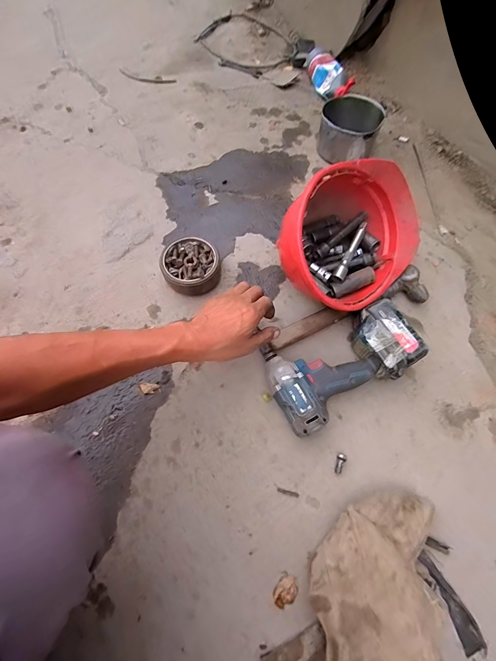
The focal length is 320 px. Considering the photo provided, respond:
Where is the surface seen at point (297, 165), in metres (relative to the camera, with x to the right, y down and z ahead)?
(0.117, -0.390, 0.758)

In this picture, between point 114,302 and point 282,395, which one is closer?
point 282,395

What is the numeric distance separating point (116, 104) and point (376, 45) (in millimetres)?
694

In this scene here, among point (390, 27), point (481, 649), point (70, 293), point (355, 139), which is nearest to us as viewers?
point (481, 649)

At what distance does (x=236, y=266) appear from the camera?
633mm

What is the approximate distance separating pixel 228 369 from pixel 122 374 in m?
0.202

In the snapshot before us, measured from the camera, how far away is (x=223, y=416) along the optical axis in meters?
0.522

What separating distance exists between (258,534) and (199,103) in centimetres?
96.6

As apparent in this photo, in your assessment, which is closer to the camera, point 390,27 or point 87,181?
point 87,181

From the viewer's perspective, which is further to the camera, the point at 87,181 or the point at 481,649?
the point at 87,181

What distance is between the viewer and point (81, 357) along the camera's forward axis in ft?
1.122

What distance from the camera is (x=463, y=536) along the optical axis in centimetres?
46.4

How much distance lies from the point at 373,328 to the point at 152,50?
3.322ft

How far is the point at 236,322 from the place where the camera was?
1.438 feet

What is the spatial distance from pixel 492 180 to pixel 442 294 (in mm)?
361

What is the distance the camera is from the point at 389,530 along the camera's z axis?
436 mm

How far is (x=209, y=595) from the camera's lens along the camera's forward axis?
0.430 m

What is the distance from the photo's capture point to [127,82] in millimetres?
875

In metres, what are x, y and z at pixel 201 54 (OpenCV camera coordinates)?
(-0.135, -0.802, 0.933)

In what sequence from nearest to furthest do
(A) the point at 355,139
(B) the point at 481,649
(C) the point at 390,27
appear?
(B) the point at 481,649
(A) the point at 355,139
(C) the point at 390,27

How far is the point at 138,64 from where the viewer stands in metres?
0.915

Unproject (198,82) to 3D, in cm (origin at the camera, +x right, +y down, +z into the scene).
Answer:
(-13.2, -66.6, 86.3)

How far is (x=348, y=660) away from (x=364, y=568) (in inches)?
3.58
